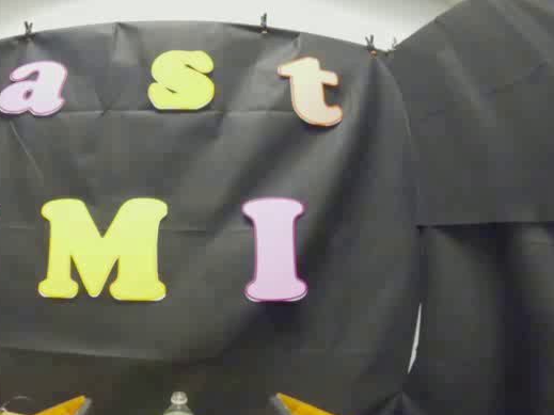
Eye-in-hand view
the spot at pixel x=366, y=291 camera distance	0.953 meters
the spot at pixel x=20, y=68 camera distance	0.822 meters
the spot at pixel x=314, y=291 camera distance	0.921 meters
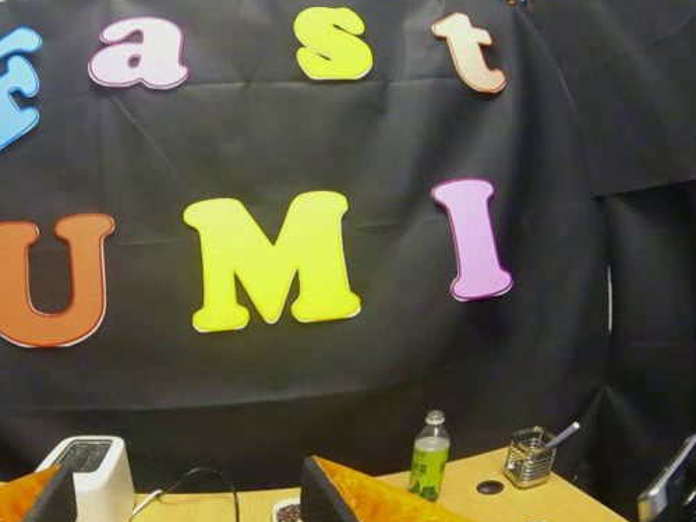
the spot at pixel x=222, y=59 camera distance	0.823 meters
the spot at pixel x=255, y=70 camera distance	0.846 meters
the spot at pixel x=459, y=423 camera distance	0.958 meters
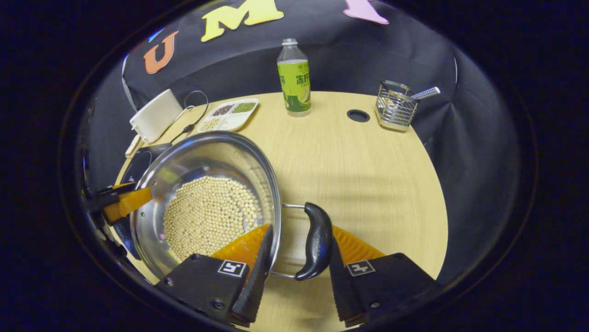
the spot at pixel x=381, y=85 camera distance	0.246 meters
the spot at pixel x=345, y=203 camera distance	0.191 meters
the spot at pixel x=261, y=189 camera distance	0.189 meters
